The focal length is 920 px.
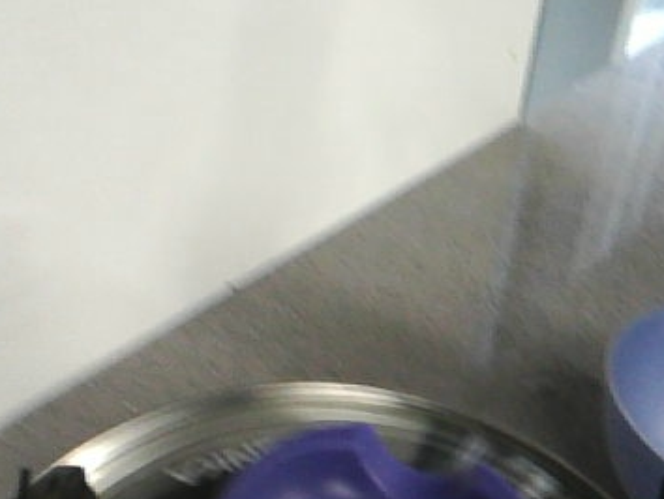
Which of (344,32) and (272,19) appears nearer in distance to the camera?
(272,19)

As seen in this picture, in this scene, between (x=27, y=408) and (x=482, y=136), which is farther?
(x=482, y=136)

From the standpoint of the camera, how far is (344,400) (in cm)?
24.4

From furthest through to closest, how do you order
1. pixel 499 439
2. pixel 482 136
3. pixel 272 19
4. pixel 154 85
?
pixel 482 136 → pixel 272 19 → pixel 154 85 → pixel 499 439

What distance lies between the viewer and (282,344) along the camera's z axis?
513mm

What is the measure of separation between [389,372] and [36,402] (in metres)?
0.179

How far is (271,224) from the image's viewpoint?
0.561 m

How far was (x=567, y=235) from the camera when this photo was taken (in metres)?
0.633

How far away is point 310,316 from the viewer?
1.764ft

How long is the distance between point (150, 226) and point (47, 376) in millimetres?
89

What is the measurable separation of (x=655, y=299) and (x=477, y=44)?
22.8cm

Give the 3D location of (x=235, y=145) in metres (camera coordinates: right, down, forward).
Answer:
(-0.052, -0.056, 0.504)

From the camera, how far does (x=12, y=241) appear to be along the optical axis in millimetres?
409

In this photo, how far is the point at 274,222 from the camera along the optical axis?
0.564 meters

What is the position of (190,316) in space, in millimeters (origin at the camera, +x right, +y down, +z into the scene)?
(-80, 38, 528)

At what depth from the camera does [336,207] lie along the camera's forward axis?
2.012 feet

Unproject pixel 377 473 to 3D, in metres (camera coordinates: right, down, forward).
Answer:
(0.009, 0.044, 0.180)

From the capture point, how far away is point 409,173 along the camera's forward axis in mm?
675

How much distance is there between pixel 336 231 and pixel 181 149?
16.9 centimetres

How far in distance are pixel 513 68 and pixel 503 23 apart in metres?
0.053

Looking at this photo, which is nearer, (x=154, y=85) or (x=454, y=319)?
(x=154, y=85)

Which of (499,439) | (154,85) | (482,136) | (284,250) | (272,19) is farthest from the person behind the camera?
(482,136)

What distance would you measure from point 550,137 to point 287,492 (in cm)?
63.3
